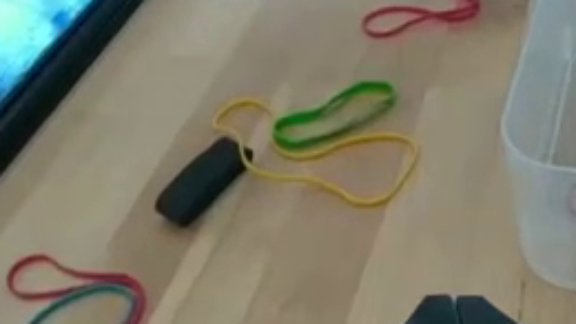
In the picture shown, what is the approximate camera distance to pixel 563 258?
0.939 ft

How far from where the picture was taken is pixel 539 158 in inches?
13.91

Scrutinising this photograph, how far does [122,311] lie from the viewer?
1.153 feet

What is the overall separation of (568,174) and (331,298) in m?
0.13

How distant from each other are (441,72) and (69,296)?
24.1 centimetres

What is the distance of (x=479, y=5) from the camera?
468 mm

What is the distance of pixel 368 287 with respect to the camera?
0.33 meters

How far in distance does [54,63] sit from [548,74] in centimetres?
32.1

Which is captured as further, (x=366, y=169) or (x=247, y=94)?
(x=247, y=94)

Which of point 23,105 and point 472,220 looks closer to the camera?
point 472,220

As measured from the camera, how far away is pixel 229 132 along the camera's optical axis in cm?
43.1

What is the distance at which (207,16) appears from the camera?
0.53m

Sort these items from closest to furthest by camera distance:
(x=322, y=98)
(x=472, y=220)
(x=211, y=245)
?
(x=472, y=220)
(x=211, y=245)
(x=322, y=98)

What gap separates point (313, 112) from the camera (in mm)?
423

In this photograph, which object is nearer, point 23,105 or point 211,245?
point 211,245

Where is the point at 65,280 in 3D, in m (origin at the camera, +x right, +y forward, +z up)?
(-0.112, 0.375, -0.061)

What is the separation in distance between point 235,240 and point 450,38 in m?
0.19

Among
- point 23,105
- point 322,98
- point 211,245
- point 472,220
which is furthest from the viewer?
point 23,105

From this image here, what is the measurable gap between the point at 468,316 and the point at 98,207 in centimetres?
34.0

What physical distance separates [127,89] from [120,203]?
10.5cm

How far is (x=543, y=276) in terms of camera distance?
0.30 metres

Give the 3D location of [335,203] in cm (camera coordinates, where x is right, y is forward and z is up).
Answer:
(2.5, 37.0, -2.1)

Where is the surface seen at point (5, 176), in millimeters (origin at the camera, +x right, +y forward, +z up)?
(-167, 449, -9)
